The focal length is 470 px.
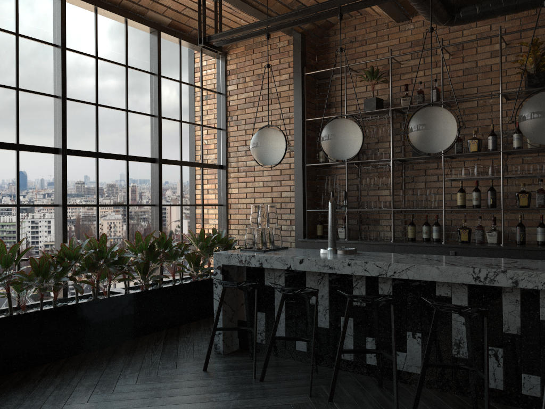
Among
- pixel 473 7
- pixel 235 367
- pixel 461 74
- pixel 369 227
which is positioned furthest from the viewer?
pixel 369 227

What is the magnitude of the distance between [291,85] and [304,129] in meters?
0.59

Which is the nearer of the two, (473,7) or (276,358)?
(276,358)

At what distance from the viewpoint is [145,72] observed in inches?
220

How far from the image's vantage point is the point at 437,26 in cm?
538

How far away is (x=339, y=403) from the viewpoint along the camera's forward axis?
309cm

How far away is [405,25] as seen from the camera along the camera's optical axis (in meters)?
5.59

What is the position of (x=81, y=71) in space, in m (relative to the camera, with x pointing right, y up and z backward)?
(-1.99, 1.38, -4.90)

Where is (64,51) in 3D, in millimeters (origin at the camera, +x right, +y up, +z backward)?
(-2056, 1510, -4656)

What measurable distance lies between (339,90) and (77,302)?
399 cm

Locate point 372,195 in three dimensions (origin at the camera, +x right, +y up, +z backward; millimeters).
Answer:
(1243, 109, -5848)

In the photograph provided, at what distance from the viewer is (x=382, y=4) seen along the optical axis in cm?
511

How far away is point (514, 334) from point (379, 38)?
3986 millimetres

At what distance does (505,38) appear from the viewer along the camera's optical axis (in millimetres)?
4971

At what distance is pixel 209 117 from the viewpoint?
6.48m

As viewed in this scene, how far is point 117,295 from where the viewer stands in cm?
456

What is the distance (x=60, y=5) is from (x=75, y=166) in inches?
62.5

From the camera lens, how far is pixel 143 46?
219 inches

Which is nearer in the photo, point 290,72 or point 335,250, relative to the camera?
point 335,250

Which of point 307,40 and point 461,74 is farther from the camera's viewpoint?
point 307,40

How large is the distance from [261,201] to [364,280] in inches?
115

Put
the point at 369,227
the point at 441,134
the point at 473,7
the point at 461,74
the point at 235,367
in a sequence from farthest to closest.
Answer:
the point at 369,227, the point at 461,74, the point at 473,7, the point at 235,367, the point at 441,134

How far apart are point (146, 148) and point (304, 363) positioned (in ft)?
10.3
